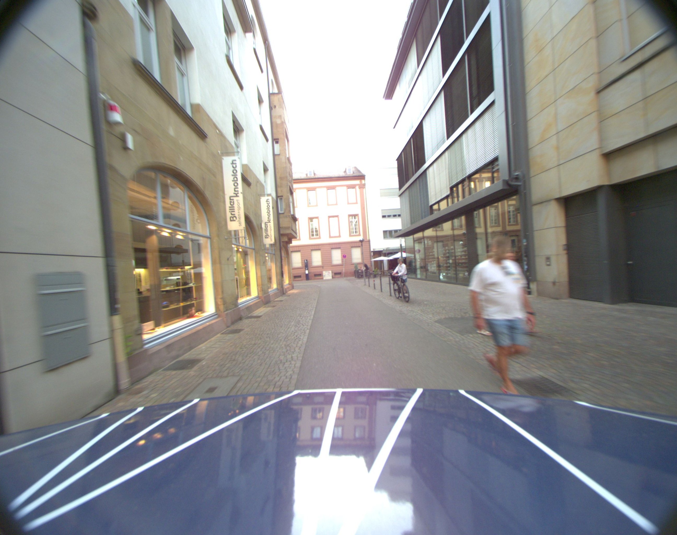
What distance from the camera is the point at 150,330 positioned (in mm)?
4602

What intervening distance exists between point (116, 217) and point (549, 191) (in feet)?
34.6

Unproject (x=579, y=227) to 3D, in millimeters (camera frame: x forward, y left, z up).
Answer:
(6874, -6931, 1224)

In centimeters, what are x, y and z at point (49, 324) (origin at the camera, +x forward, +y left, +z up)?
(238, 290, -54)

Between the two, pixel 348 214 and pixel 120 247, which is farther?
pixel 348 214

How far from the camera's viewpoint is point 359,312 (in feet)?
28.3

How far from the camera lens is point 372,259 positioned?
32538 mm

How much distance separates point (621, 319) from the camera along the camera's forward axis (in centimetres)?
545

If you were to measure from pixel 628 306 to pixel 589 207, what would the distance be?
9.06 feet

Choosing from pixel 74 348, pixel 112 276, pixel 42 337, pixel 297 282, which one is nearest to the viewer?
pixel 42 337

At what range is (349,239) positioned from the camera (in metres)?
32.3

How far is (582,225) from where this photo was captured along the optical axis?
6.79 metres

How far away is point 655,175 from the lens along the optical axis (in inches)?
204

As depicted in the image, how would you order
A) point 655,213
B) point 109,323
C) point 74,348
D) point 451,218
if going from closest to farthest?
point 74,348
point 109,323
point 655,213
point 451,218

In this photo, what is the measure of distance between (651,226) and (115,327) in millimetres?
10807

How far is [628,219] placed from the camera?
6015 mm

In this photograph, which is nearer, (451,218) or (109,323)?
(109,323)

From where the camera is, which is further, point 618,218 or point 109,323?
point 618,218

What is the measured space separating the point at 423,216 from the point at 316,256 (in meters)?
18.1

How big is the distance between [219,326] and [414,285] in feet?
41.6

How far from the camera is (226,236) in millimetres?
7109

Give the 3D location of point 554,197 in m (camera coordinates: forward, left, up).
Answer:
(7.19, -6.50, 2.20)

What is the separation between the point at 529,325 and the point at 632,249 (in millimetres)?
6240
